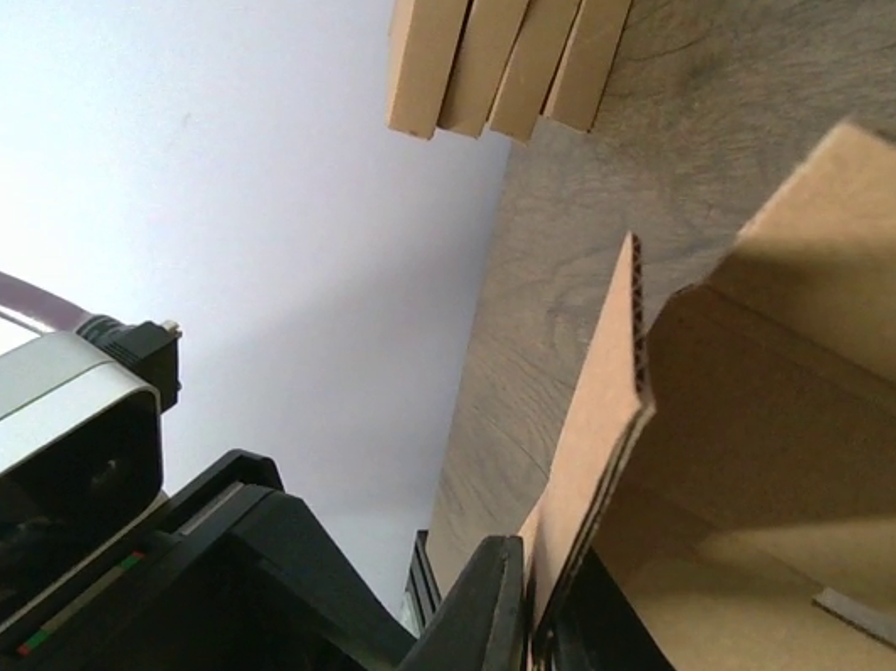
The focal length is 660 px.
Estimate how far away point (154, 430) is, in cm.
14.2
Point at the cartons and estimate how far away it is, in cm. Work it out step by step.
Location: (510, 26)
Endpoints: (467, 21), (515, 37)
Span in pixels = √((515 - 467)² + (37 - 21)²) = 51 px
Physical span ≈ 3.1 cm
Distance = focal length × physical span / span in pixels = 660 × 3.1 / 51 = 40.1 cm
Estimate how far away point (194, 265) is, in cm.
63.9
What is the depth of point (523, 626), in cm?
7.5
